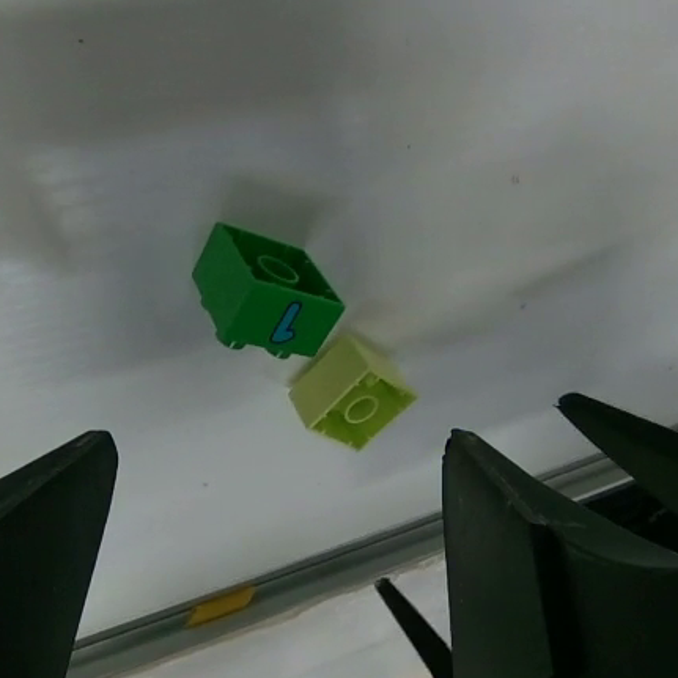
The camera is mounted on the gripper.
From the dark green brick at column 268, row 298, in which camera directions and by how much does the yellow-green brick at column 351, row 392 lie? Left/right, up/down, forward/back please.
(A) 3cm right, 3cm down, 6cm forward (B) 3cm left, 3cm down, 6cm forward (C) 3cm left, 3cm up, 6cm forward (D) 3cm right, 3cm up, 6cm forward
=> (A) 3cm right, 3cm down, 6cm forward
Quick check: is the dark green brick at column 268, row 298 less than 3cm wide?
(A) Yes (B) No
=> (B) No
